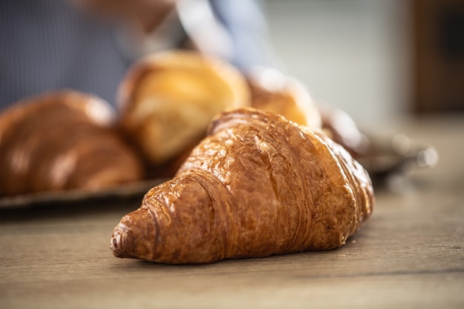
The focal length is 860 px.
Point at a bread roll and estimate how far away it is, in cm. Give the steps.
Pixel: (176, 101)
Edge pixels: (125, 130), (233, 68)
Size in pixels = √((233 - 125)² + (130 - 68)²) = 125 px
Physical size ≈ 9.4 cm
Distance = focal length · physical size / size in pixels = 860 · 9.4 / 125 = 64.7 cm
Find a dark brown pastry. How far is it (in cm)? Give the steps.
Pixel: (249, 195)
Edge pixels: (116, 228), (365, 170)
Size in pixels = √((365 - 116)² + (228 - 170)²) = 256 px
Physical size ≈ 12.3 cm
Distance = focal length · physical size / size in pixels = 860 · 12.3 / 256 = 41.3 cm
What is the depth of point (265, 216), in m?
0.409
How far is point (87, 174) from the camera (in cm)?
61.1
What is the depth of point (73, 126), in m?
0.628
